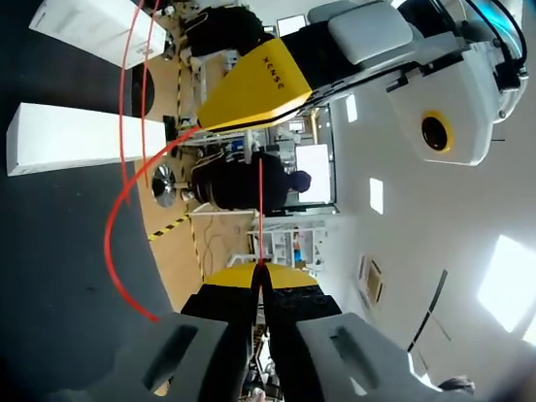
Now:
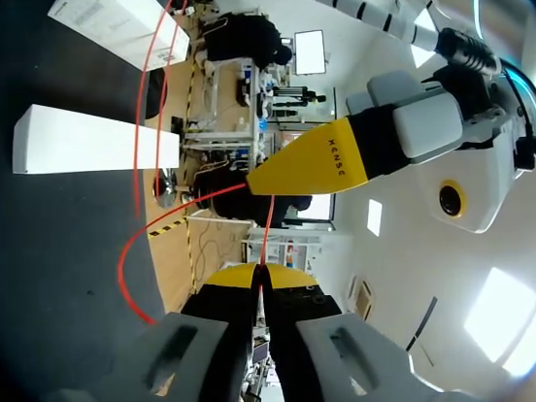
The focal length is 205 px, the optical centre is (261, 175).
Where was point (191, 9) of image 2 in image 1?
[171, 8]
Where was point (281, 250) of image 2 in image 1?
[287, 237]
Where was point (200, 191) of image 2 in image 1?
[198, 186]
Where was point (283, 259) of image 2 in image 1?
[290, 247]
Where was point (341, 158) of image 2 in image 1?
[278, 72]
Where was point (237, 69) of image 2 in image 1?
[223, 62]
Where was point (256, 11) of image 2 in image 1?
[236, 2]
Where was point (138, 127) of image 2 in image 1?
[121, 117]
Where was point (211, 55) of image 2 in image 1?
[195, 51]
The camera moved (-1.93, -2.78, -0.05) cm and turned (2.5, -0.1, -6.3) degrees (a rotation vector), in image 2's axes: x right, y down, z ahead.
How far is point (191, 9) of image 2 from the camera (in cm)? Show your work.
Match in image 1: (171, 8)
Lens distortion: too large to triangulate
Depth ≈ 148.5 cm
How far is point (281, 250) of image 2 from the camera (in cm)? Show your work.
Match in image 1: (287, 237)
Lens distortion: small
Corrected for the turn = (287, 237) rotated by (-2.5, 0.1, 6.3) degrees = (280, 249)
Disparity in x = 280 - 281 = -1 px, too small to triangulate
Depth ≈ 435.1 cm
